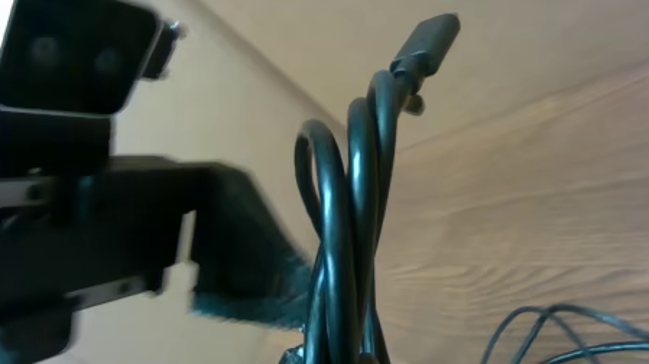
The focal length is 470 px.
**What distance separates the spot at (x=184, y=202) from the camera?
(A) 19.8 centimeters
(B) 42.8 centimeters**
(A) 19.8 centimeters

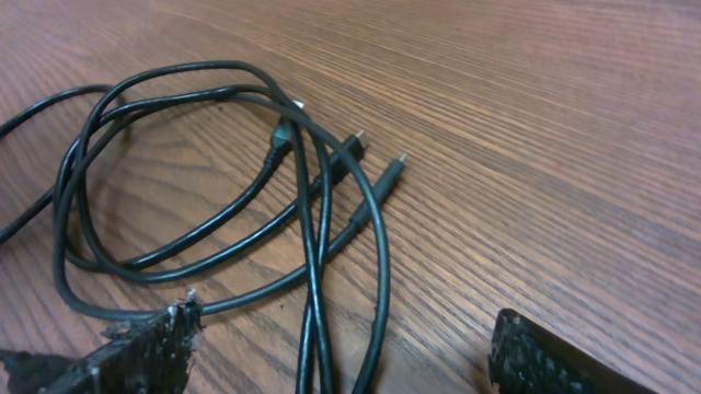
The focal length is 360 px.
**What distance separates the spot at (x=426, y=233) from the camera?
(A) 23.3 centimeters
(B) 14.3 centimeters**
(B) 14.3 centimeters

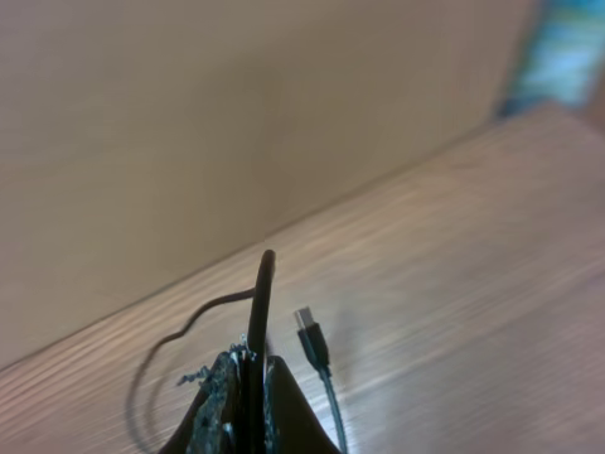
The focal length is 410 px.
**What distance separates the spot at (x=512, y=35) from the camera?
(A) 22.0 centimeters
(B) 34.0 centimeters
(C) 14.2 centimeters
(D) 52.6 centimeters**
(B) 34.0 centimeters

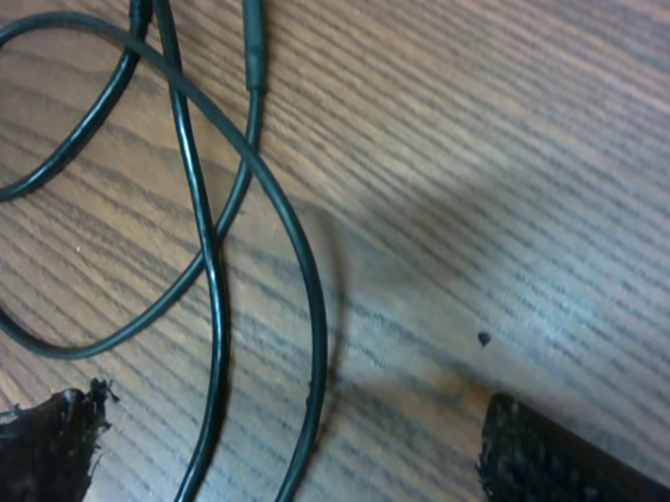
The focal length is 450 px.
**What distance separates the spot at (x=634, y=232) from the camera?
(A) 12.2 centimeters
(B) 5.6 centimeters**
(A) 12.2 centimeters

